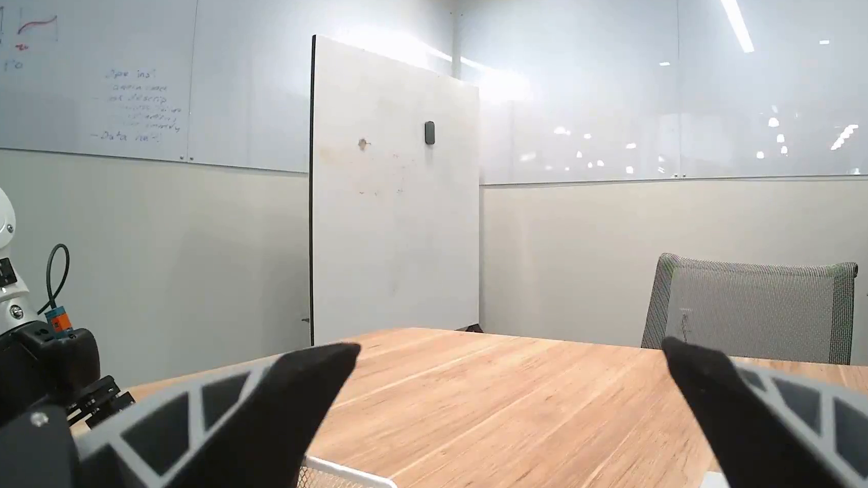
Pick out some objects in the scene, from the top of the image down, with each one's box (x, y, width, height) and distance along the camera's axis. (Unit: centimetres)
1. freestanding whiteboard: [309, 36, 171, 308], 252.3 cm
2. gray mesh chair: [642, 253, 216, 111], 98.7 cm

